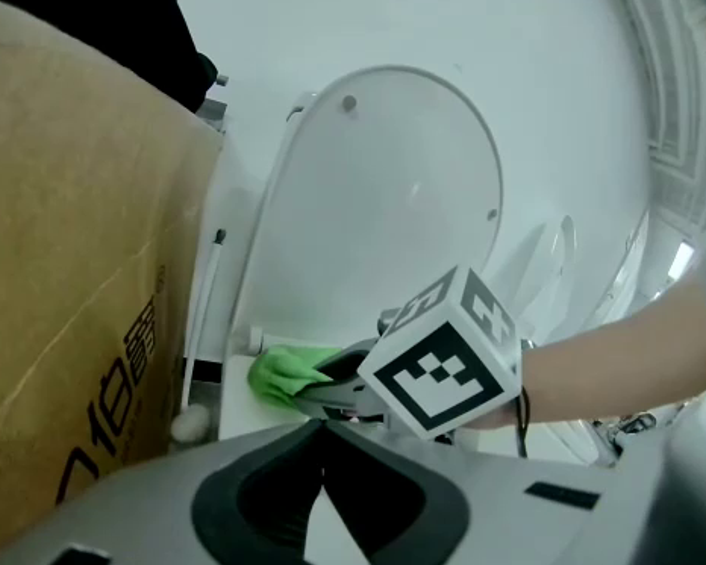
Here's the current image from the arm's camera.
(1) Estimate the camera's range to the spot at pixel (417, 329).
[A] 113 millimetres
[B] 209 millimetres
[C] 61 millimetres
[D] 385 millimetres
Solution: [A]
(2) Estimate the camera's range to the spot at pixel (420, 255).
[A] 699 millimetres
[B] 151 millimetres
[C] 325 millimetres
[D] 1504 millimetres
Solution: [C]
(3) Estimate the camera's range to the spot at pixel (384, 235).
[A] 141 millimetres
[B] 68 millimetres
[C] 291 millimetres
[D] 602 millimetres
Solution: [C]
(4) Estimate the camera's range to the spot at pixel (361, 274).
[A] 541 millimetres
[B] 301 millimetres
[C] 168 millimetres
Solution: [B]
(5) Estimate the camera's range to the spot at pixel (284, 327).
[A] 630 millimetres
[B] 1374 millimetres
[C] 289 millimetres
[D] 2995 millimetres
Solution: [C]
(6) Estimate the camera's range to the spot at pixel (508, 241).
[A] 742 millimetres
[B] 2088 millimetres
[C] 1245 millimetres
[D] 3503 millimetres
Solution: [A]
